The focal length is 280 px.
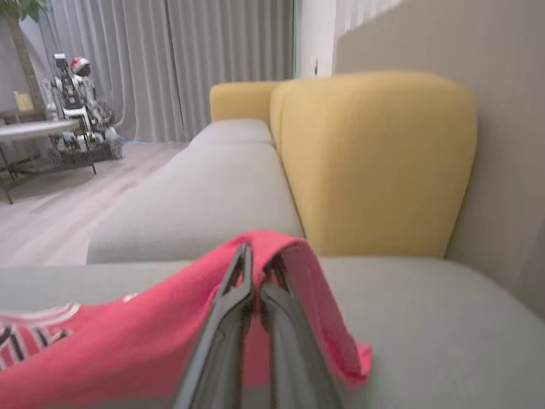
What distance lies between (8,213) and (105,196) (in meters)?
0.585

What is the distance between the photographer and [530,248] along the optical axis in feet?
1.575

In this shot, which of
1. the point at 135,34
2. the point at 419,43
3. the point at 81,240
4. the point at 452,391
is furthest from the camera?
the point at 135,34

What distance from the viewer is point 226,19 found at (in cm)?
336.1

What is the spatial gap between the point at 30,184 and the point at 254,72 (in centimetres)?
268.2

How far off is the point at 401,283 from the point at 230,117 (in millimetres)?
2688

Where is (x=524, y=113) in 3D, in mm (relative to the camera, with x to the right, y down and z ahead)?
(423, -152, 496)

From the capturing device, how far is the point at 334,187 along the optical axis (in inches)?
23.66

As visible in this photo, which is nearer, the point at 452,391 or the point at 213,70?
the point at 452,391

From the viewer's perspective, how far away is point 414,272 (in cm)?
49.5

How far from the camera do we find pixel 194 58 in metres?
3.479

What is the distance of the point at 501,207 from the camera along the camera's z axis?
1.775ft

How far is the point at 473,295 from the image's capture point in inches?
17.40

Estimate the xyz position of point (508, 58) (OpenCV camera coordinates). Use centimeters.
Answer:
(41.9, -25.8, 52.7)

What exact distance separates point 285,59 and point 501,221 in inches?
137.68

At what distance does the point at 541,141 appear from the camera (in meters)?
0.464

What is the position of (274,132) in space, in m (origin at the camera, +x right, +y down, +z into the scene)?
(0.010, -0.511, 2.049)

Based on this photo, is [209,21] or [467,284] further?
[209,21]

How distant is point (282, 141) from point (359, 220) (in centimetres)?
97.5

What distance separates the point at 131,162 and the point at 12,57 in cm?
171.2

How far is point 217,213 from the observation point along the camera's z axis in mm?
740

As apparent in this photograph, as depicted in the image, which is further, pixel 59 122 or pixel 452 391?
pixel 59 122

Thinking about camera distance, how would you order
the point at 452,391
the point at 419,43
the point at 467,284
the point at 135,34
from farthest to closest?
1. the point at 135,34
2. the point at 419,43
3. the point at 467,284
4. the point at 452,391
